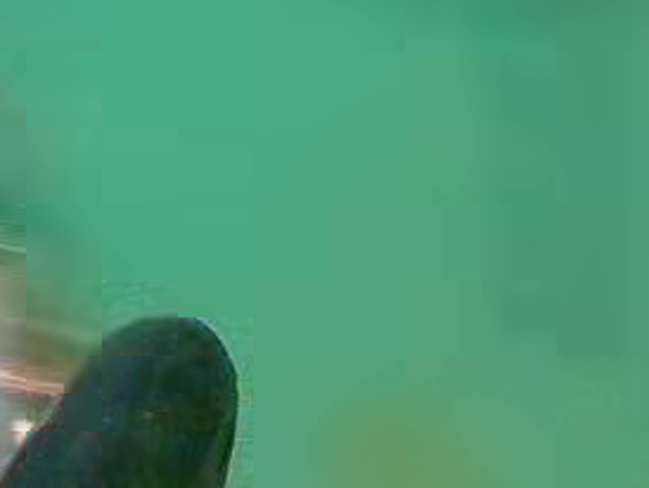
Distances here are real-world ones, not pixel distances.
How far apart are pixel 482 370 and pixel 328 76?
0.155 ft

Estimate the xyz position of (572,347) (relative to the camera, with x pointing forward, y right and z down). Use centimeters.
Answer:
(13.0, 3.5, 1.5)

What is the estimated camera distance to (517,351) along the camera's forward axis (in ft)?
0.438

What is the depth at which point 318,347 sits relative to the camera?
14.5cm

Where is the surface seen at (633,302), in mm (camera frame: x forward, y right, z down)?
(127, 42, 8)

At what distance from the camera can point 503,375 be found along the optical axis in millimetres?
134

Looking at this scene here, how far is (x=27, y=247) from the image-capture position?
0.525 feet

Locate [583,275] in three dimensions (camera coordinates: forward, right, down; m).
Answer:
(0.129, 0.036, 0.005)

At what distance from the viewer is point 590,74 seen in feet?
0.404

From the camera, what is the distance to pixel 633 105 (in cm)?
12.2

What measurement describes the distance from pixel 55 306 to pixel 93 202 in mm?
19

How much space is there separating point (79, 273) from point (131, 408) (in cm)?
8.1

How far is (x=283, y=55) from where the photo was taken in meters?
0.139

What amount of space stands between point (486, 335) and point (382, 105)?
0.036 meters

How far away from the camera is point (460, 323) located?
0.137 metres

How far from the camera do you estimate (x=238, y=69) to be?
5.60 inches

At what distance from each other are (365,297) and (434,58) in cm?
3.6
